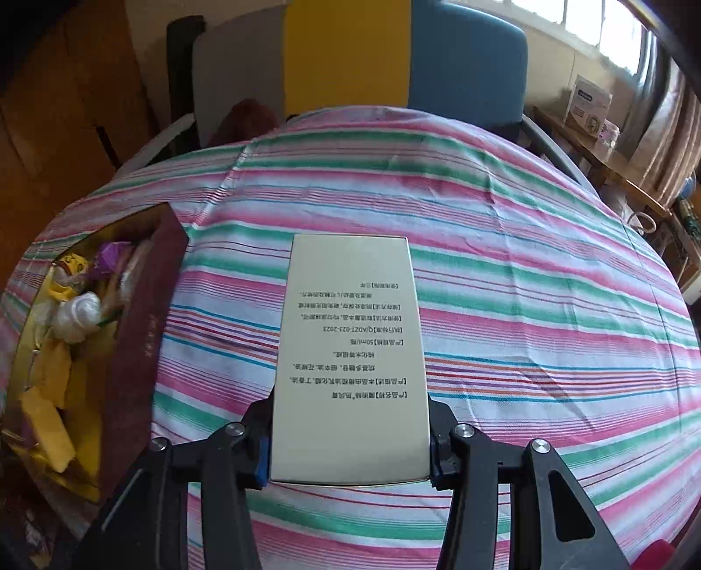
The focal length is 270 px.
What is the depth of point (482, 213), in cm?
27.3
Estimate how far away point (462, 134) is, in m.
0.289
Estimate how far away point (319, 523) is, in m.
0.128
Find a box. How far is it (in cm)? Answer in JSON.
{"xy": [145, 329], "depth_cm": 16.7}
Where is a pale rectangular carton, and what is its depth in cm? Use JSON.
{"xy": [351, 351], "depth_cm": 8.9}
